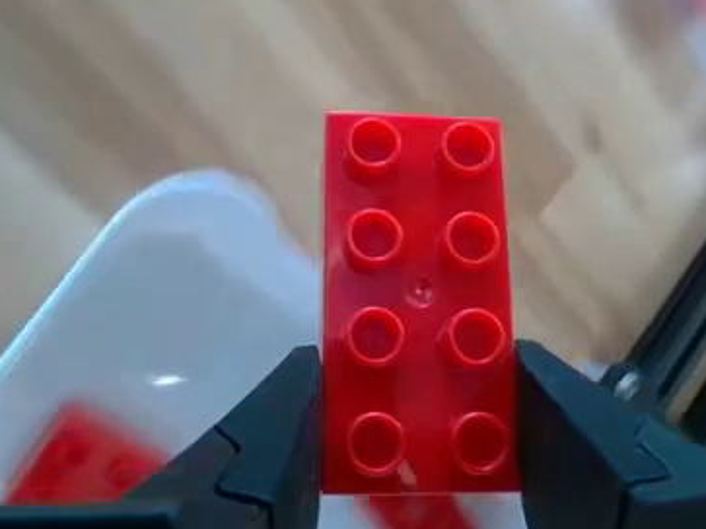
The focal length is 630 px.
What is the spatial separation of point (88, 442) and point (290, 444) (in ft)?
0.51

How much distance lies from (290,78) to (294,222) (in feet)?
0.17

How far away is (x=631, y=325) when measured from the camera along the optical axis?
310 mm

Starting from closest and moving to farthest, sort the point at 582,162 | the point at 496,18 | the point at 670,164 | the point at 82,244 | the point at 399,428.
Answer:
the point at 399,428, the point at 82,244, the point at 496,18, the point at 582,162, the point at 670,164

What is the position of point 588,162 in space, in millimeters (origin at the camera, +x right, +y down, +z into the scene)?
(109, -47, 292)

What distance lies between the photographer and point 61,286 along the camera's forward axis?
0.20 m

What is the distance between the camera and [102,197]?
203 millimetres

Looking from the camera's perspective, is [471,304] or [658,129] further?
[658,129]

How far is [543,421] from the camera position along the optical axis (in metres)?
0.08

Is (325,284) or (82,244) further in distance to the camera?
(82,244)

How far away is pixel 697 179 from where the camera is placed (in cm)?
32.5

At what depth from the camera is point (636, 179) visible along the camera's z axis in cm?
30.7

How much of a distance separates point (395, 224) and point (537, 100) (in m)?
0.20

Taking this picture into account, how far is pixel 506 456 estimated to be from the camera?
92 mm

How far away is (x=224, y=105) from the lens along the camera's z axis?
219 mm

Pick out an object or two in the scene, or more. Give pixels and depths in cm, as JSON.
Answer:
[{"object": "white tray", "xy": [137, 343], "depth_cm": 20.9}, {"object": "red studded block", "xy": [411, 284], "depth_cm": 10.1}]

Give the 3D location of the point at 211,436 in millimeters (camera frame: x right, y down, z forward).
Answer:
(-17, 20, 73)
